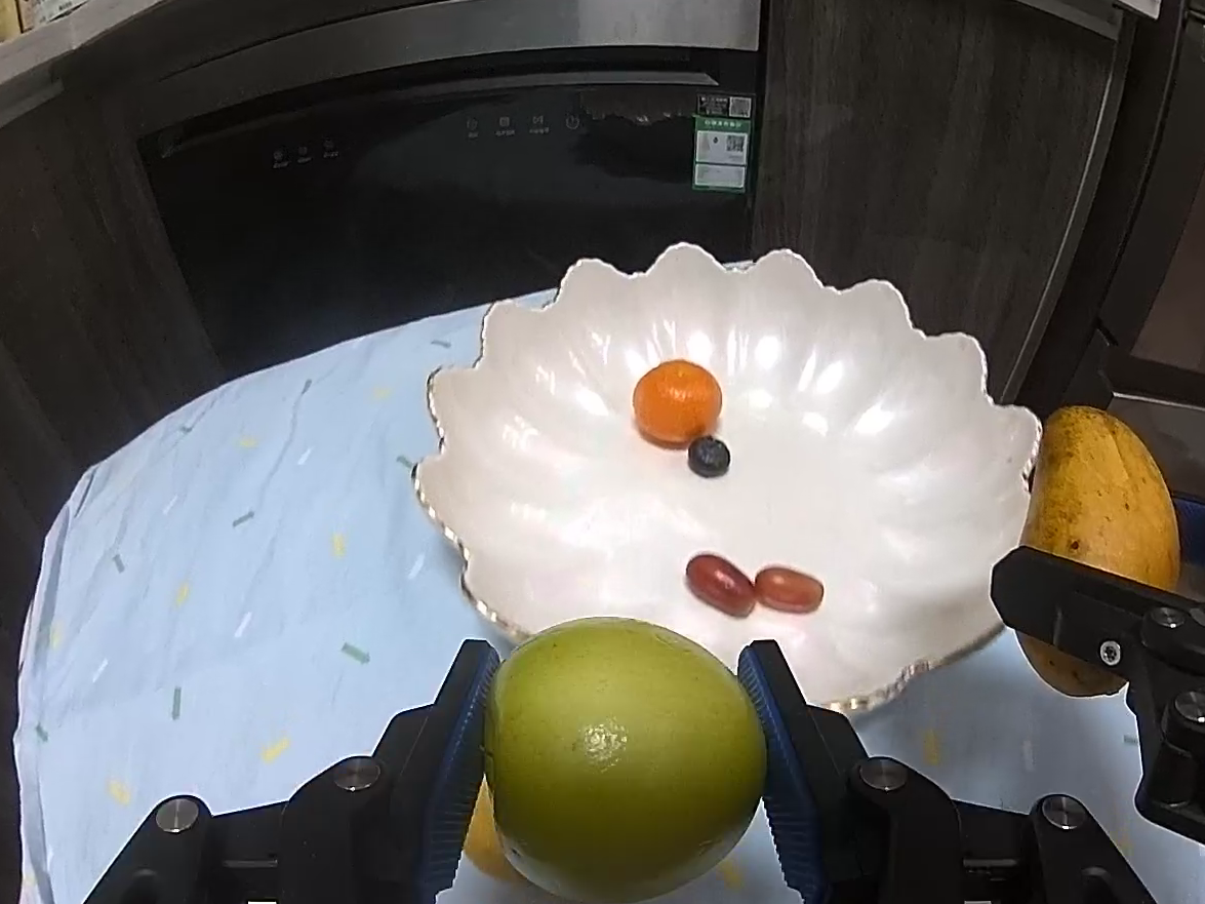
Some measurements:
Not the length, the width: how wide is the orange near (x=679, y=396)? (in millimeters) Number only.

45

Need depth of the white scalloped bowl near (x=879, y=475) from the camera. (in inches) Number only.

12.4

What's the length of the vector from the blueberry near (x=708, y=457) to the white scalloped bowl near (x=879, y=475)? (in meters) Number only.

0.095

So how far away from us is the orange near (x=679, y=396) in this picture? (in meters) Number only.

0.315

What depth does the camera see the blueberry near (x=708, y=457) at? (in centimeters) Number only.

31.2

